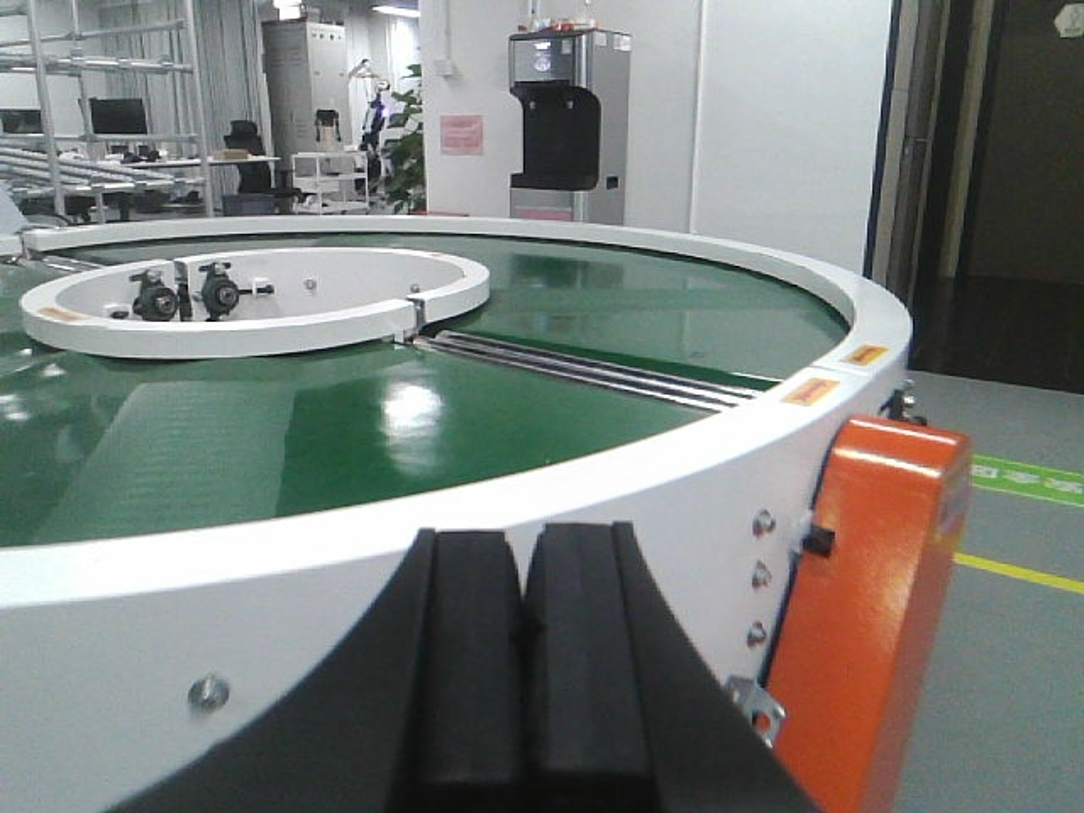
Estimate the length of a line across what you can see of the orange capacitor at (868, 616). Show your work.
Physical size ≈ 11.8 cm
Endpoints: (791, 597), (933, 633)
Size in pixels = √((933 - 791)² + (633 - 597)²) = 146 px
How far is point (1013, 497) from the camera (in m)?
2.374
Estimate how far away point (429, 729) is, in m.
0.086
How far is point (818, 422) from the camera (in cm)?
63.6
